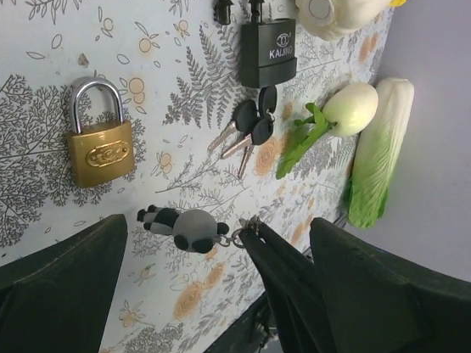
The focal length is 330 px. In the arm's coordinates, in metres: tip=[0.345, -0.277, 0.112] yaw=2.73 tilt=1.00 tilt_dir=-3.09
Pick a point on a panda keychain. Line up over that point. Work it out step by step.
Panda keychain: pixel (182, 226)
Where the gripper would land: (107, 176)
Gap right in the picture ≈ 0.011 m
Gap up in the picture ≈ -0.022 m
Picture right, in the arm's axes = (cos(yaw), sin(yaw)) = (cos(2.73), sin(2.73)) = (-0.916, 0.400)
Picture up, in the arm's axes = (-sin(yaw), cos(yaw)) = (-0.400, -0.916)
Move = gap right × picture right + gap up × picture up = 0.011 × (-0.916, 0.400) + (-0.022) × (-0.400, -0.916) = (-0.001, 0.025) m
New position = tip + move = (0.345, -0.277) + (-0.001, 0.025) = (0.344, -0.252) m
Length of the move = √((-0.001)² + 0.025²) = 0.025 m
Already lined up (within 0.02 m)? 0.025 ≥ 0.02, so no
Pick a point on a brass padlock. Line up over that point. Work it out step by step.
Brass padlock: pixel (99, 143)
Where the gripper would land: (107, 176)
Gap right in the picture ≈ -0.001 m
Gap up in the picture ≈ 0.020 m
Picture right, in the arm's axes = (cos(yaw), sin(yaw)) = (cos(2.73), sin(2.73)) = (-0.916, 0.400)
Picture up, in the arm's axes = (-sin(yaw), cos(yaw)) = (-0.400, -0.916)
Move = gap right × picture right + gap up × picture up = -0.001 × (-0.916, 0.400) + 0.020 × (-0.400, -0.916) = (-0.007, -0.019) m
New position = tip + move = (0.345, -0.277) + (-0.007, -0.019) = (0.338, -0.296) m
Length of the move = √((-0.007)² + (-0.019)²) = 0.02025 m
Already lined up (within 0.02 m)? 0.02025 ≥ 0.02, so no
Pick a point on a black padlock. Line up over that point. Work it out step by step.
Black padlock: pixel (266, 51)
Where the gripper would land: (107, 176)
Gap right in the picture ≈ 0.145 m
Gap up in the picture ≈ 0.056 m
Picture right, in the arm's axes = (cos(yaw), sin(yaw)) = (cos(2.73), sin(2.73)) = (-0.916, 0.400)
Picture up, in the arm's axes = (-sin(yaw), cos(yaw)) = (-0.400, -0.916)
Move = gap right × picture right + gap up × picture up = 0.145 × (-0.916, 0.400) + 0.056 × (-0.400, -0.916) = (-0.155, 0.007) m
New position = tip + move = (0.345, -0.277) + (-0.155, 0.007) = (0.190, -0.270) m
Length of the move = √((-0.155)² + 0.007²) = 0.155 m
Already lined up (within 0.02 m)? 0.155 ≥ 0.02, so no
